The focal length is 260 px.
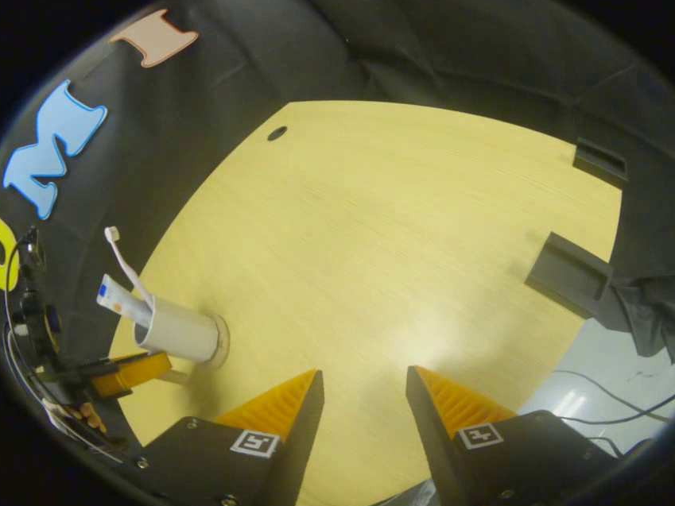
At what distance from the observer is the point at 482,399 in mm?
84

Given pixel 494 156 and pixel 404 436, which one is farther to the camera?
pixel 494 156

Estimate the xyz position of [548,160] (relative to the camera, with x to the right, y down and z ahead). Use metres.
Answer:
(0.240, -0.133, 0.212)

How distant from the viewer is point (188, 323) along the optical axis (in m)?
0.260

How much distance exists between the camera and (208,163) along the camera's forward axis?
60.3 centimetres

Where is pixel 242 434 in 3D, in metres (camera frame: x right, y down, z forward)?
(-0.034, 0.068, 0.064)

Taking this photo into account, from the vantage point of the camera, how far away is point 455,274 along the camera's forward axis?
209mm

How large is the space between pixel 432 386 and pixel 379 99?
0.860m

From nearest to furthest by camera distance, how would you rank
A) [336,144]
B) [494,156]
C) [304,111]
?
[494,156] → [336,144] → [304,111]

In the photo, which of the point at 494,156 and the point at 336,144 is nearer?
the point at 494,156

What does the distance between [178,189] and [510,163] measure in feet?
2.302

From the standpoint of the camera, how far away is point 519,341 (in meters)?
0.156

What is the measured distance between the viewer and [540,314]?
0.158m

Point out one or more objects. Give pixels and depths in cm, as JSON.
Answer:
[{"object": "round coaster", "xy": [222, 343], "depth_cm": 28.4}, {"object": "cup", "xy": [181, 334], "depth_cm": 24.7}, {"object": "bare wooden desktop", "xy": [389, 233], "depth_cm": 26.1}]

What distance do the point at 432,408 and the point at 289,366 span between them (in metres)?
0.180

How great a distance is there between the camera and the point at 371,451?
0.520ft

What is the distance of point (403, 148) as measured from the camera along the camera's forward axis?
0.318 metres

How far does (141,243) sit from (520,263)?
30.93 inches
